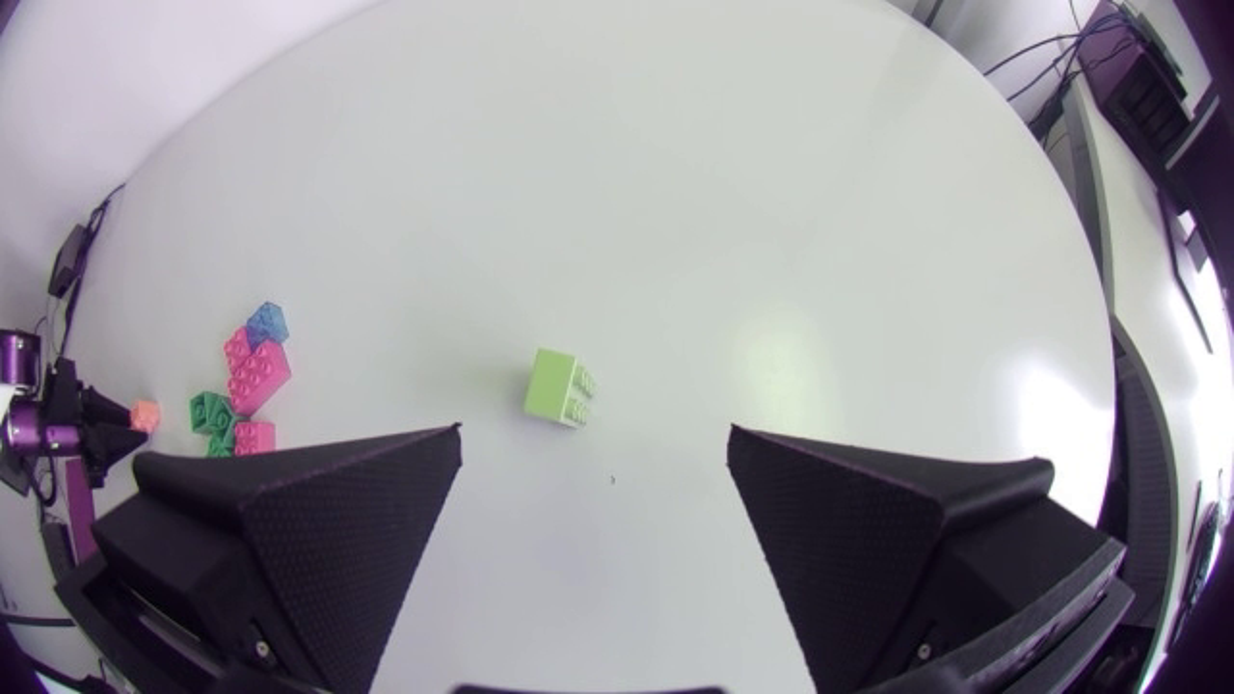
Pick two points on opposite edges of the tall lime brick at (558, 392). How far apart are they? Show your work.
Real size ≈ 3.1 cm
Edges: (552, 420), (568, 355)
Apparent size = √((568 − 552)² + (420 − 355)²) = 67 px
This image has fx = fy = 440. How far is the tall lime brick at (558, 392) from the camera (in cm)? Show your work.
Depth = focal length × real size ÷ apparent size = 440 × 3.1 ÷ 67 = 20.4 cm
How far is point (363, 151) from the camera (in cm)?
33.6
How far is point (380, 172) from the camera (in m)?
0.325
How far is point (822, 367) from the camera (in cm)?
24.9
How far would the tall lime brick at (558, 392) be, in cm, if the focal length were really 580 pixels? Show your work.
Depth = focal length × real size ÷ apparent size = 580 × 3.1 ÷ 67 = 26.8 cm
